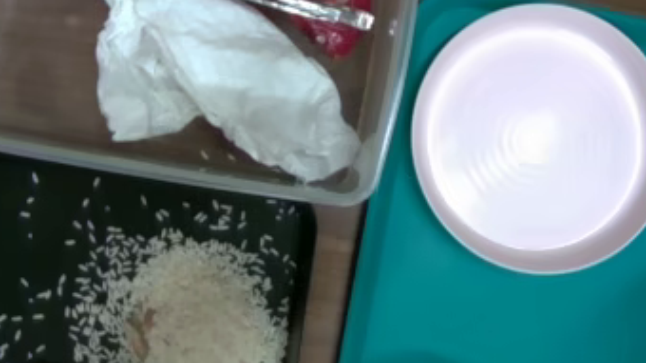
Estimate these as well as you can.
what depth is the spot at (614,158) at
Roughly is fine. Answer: 0.43 metres or so.
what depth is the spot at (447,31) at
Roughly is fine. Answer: 0.43 metres or so.
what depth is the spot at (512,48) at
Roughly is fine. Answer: 0.43 metres or so.
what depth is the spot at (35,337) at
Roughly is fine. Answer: 0.43 metres or so.
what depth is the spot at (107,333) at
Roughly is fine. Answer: 0.43 metres or so.
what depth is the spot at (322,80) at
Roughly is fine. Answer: 0.41 metres or so.
